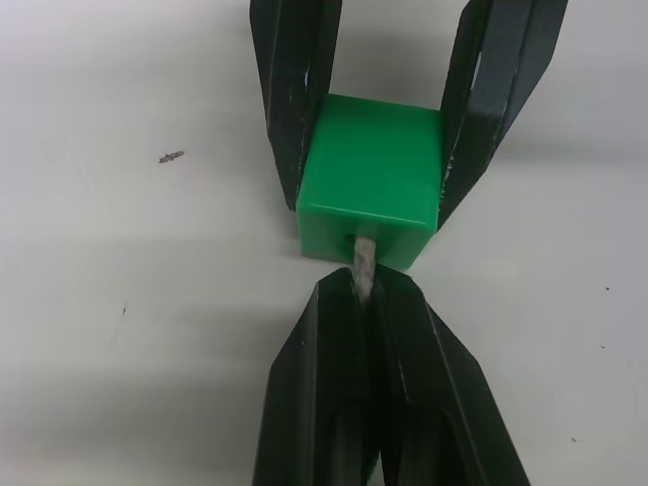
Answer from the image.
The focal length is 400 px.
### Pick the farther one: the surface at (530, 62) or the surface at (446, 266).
the surface at (446, 266)

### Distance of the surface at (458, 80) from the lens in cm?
roughly 8.1 centimeters

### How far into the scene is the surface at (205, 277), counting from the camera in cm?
roughly 10.3 centimeters

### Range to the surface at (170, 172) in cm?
roughly 11.6 centimeters

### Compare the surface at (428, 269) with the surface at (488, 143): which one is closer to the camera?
the surface at (488, 143)

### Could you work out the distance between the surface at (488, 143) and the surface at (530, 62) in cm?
roughly 1.6 centimeters

